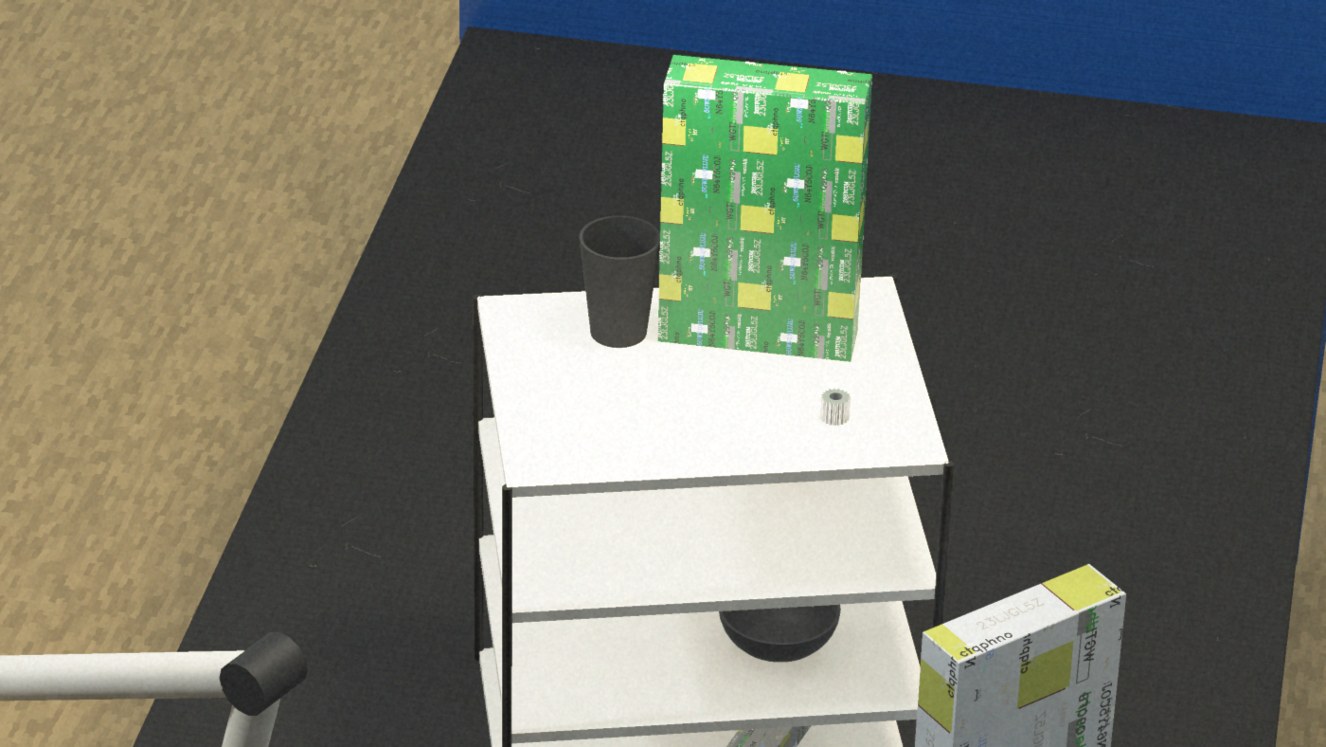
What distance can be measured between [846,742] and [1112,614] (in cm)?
37.2

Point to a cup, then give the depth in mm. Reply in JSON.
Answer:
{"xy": [619, 278], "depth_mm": 3935}

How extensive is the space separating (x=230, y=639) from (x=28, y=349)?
67.21 inches

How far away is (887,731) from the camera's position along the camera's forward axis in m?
4.20

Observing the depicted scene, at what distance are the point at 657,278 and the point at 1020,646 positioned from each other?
3.703 feet

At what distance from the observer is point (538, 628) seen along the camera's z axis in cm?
409.3

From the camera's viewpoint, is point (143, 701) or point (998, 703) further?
point (143, 701)

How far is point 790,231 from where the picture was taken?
3909 mm

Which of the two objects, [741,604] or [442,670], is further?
[442,670]

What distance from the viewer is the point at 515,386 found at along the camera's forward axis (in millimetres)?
3934

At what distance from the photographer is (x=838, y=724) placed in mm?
4206

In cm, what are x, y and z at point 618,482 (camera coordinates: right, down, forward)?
(-4.0, 9.8, 381.4)

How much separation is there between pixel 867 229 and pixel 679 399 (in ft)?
3.63

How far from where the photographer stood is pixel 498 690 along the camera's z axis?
166.93 inches

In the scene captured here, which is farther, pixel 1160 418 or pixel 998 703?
pixel 1160 418

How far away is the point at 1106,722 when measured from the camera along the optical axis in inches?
157.77

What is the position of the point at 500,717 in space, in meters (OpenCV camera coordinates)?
(-0.160, 0.339, 4.205)

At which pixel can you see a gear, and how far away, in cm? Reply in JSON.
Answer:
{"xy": [835, 407], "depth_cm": 387.9}

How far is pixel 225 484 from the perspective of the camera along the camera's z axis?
5.68 m
